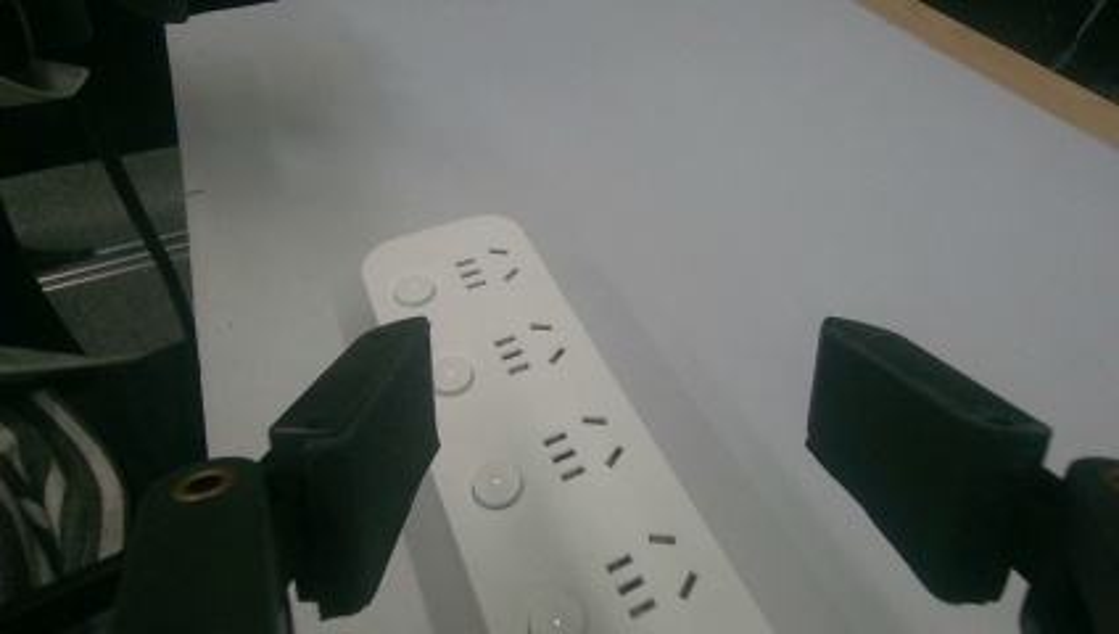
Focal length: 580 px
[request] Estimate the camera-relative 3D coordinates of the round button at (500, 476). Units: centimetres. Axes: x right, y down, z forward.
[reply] [-1.8, 4.9, 17.4]
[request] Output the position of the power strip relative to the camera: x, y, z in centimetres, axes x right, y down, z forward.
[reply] [1.0, 6.8, 16.1]
